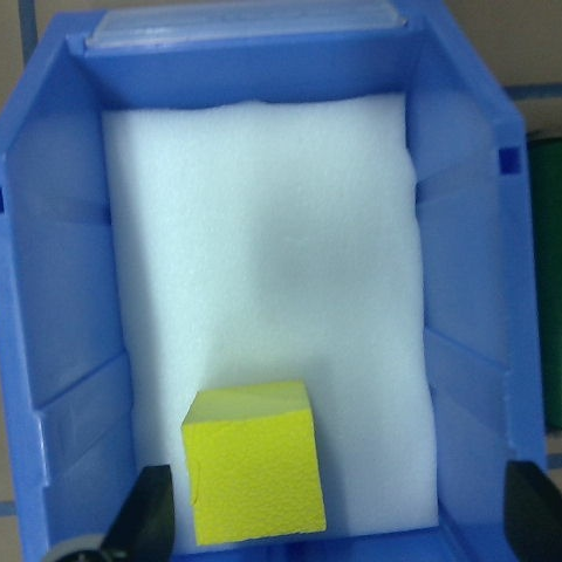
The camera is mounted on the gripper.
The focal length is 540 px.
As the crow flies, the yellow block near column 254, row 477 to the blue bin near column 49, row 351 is 10.8 centimeters.
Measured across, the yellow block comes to 6.1 centimeters.
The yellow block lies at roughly 25.4 centimeters from the camera.
